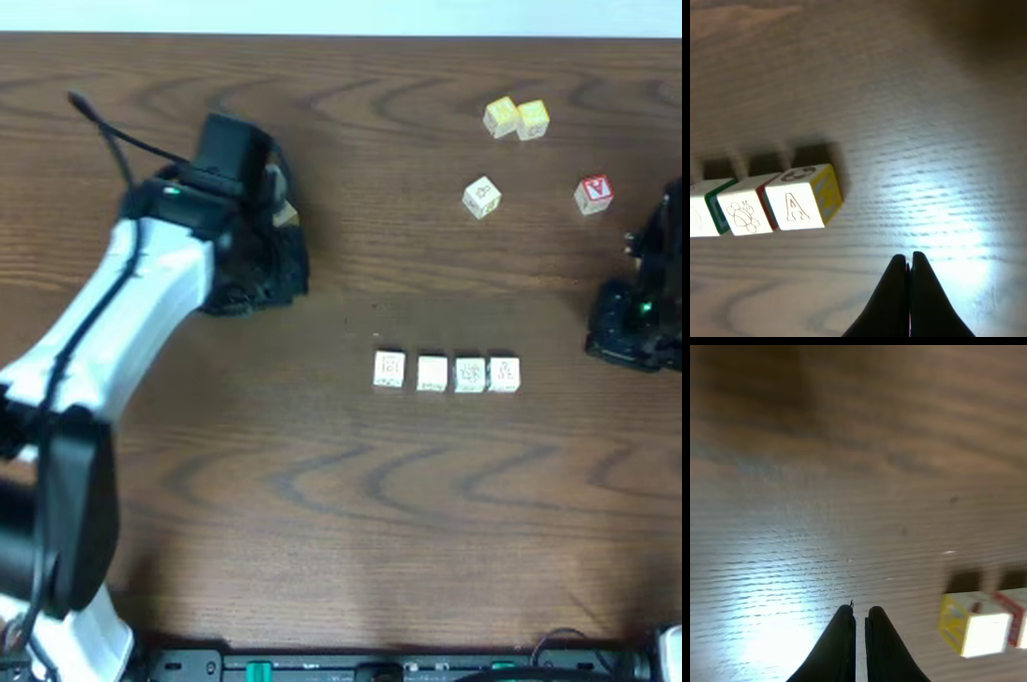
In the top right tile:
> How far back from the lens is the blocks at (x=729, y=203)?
The camera is 19.8 centimeters from the blocks at (x=729, y=203).
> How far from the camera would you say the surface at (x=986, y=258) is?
Maybe 18.3 centimeters.
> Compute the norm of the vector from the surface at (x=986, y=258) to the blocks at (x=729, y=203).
Straight line: 16.4 centimeters.
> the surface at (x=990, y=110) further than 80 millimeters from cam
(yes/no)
yes
